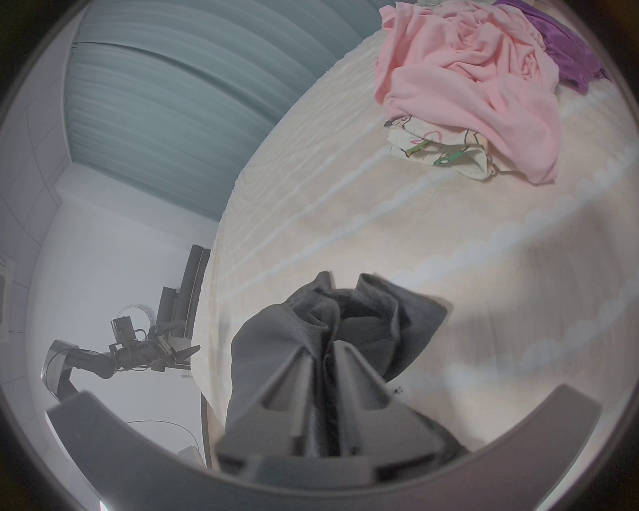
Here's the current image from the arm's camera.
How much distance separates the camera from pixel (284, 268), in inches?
~10.6 in.
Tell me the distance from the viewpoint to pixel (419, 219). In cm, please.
~13.3 cm.
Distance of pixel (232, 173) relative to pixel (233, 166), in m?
~0.097 m.
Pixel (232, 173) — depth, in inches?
~63.2 in.
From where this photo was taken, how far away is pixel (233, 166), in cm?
~152.8 cm.
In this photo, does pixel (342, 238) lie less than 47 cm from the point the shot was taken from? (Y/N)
Y.
